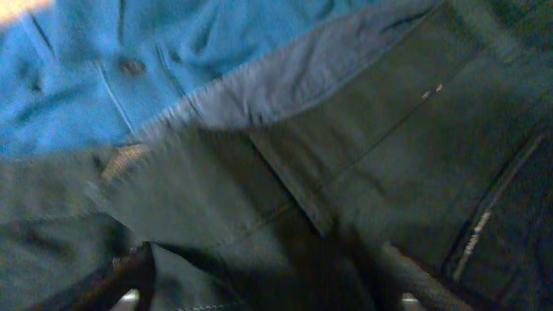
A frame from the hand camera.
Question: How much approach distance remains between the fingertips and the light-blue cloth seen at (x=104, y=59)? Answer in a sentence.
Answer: It's 97 mm.

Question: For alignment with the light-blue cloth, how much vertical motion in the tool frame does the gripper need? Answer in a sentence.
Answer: The light-blue cloth is 55 mm up.

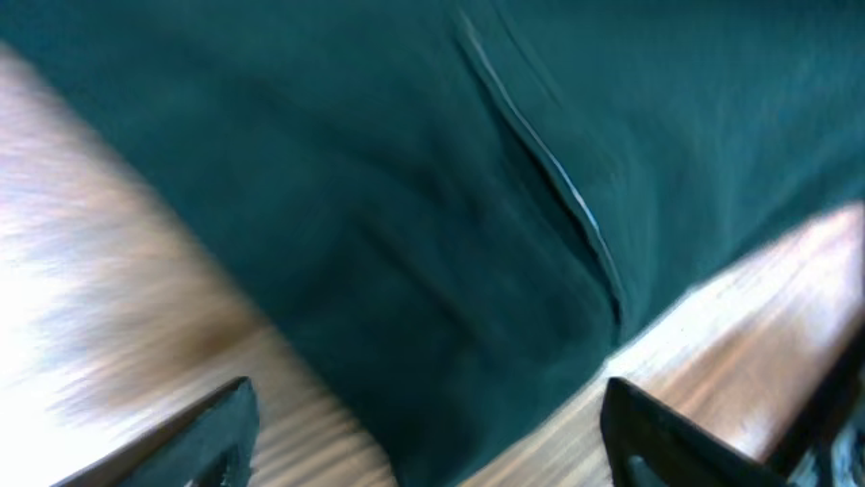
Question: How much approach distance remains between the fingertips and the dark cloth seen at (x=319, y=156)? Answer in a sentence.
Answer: It's 57 mm.

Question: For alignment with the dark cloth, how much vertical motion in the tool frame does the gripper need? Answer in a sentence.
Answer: The dark cloth is 38 mm up.

